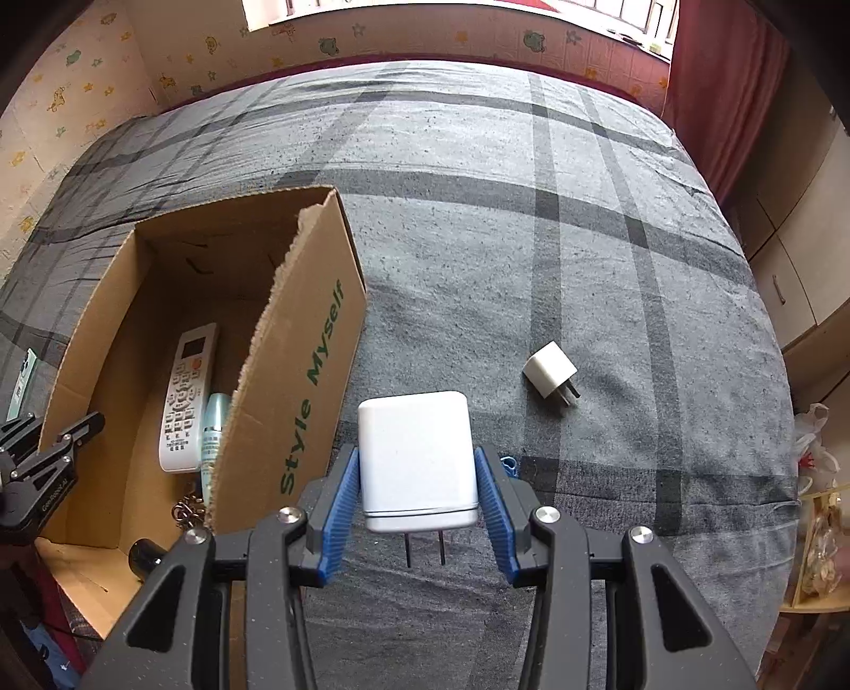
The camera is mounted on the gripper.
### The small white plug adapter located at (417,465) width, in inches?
1.5 inches

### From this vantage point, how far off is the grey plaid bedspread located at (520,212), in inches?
12.1 inches

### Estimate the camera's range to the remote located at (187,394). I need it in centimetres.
21.7 centimetres

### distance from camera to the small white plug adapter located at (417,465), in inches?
4.2 inches

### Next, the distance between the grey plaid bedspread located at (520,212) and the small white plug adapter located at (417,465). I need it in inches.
11.9 inches

